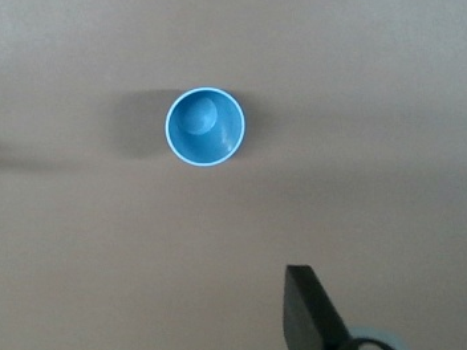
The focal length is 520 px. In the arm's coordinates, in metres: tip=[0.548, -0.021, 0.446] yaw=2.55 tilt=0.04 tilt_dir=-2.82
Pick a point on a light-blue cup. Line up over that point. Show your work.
Light-blue cup: at (204, 123)
Where the gripper would land: (148, 131)
Offset right in the picture ≈ 0.067 m
Offset up in the picture ≈ 0.009 m
Picture right, in the arm's axes = (cos(yaw), sin(yaw)) = (cos(2.55), sin(2.55)) = (-0.830, 0.558)
Picture up, in the arm's axes = (-sin(yaw), cos(yaw)) = (-0.558, -0.830)
Move = offset right · picture right + offset up · picture up = 0.067 · (-0.830, 0.558) + 0.009 · (-0.558, -0.830) = (-0.061, 0.030) m
Target = tip + move = (0.548, -0.021) + (-0.061, 0.030) = (0.487, 0.009) m
Length of the move = √((-0.061)² + 0.030²) = 0.068 m
Already lined up (within 0.02 m)? 0.068 ≥ 0.02, so no
